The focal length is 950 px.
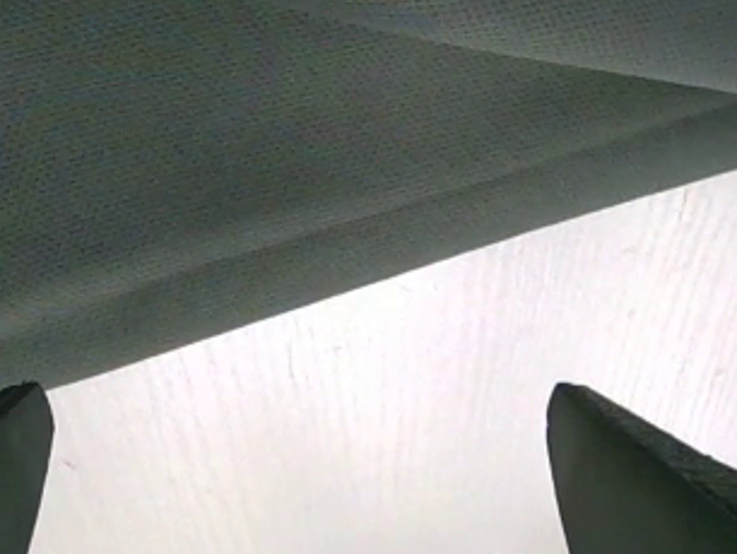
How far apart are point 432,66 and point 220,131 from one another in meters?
0.04

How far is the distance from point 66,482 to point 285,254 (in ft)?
0.27

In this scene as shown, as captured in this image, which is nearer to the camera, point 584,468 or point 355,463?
point 584,468

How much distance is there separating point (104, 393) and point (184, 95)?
0.257ft

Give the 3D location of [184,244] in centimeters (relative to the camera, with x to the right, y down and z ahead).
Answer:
(-3.7, -0.6, 18.7)

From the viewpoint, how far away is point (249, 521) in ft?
0.86

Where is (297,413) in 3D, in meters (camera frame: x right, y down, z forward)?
(-0.019, 0.035, 0.242)

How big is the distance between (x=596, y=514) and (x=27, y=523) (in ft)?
0.27

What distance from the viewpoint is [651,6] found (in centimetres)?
19.2

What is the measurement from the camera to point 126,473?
231mm

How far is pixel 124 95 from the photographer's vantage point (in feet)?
0.53

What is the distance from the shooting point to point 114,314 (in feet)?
0.62

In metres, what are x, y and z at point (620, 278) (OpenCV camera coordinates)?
(0.067, 0.000, 0.257)

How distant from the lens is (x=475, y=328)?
0.25 meters

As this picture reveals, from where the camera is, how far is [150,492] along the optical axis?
0.24 meters

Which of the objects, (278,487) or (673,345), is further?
(673,345)

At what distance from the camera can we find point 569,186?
21.6cm

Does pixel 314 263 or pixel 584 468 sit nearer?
pixel 584 468

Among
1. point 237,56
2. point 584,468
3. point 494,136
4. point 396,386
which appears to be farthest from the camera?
point 396,386

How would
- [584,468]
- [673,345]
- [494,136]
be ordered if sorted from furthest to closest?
[673,345]
[494,136]
[584,468]

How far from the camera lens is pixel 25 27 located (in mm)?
148

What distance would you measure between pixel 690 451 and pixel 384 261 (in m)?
0.10

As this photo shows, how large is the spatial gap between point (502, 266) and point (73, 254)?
10.6 cm
